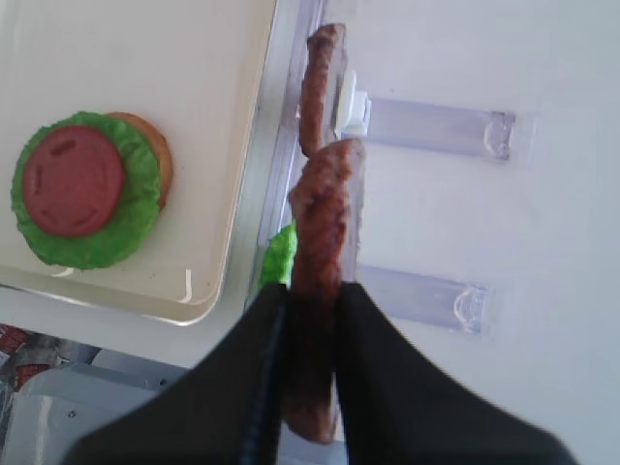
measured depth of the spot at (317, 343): 0.112 metres
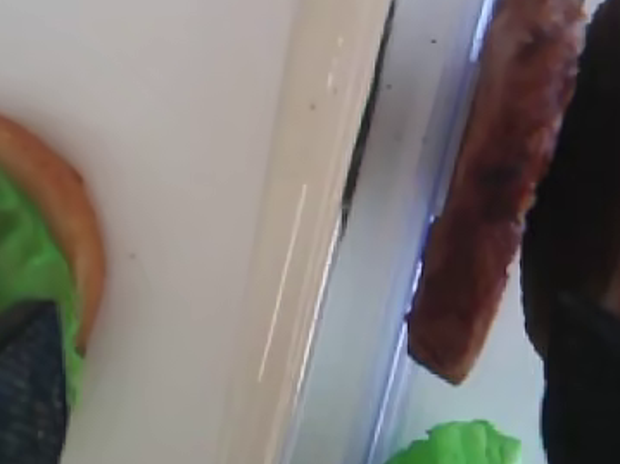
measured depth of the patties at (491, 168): 0.143 metres
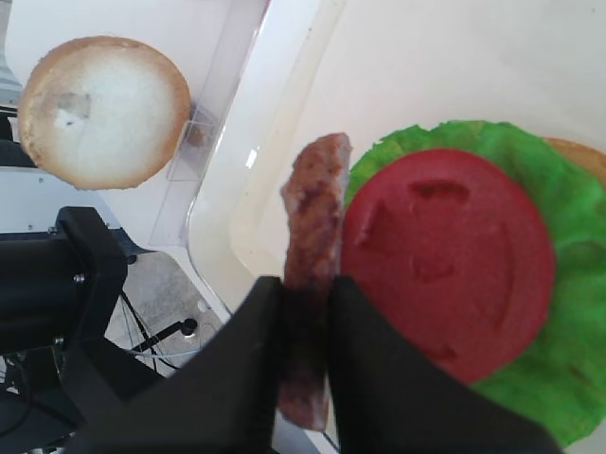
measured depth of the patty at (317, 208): 0.108 metres
